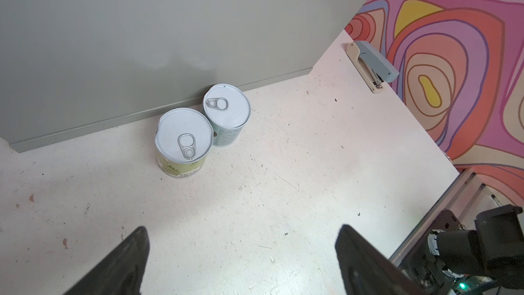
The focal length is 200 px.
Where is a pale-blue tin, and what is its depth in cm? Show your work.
Location: (226, 114)
Edges: (207, 119), (250, 105)
Size in pixels = √((250 − 207)² + (119 − 105)²) = 45 px
Real size ≈ 7.2 cm
Distance = focal length × real size / size in pixels = 200 × 7.2 / 45 = 32.0 cm
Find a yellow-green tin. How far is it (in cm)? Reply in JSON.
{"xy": [184, 140], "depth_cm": 26.4}
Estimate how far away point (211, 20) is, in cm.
23.1
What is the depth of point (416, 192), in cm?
44.3
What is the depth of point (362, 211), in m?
0.38
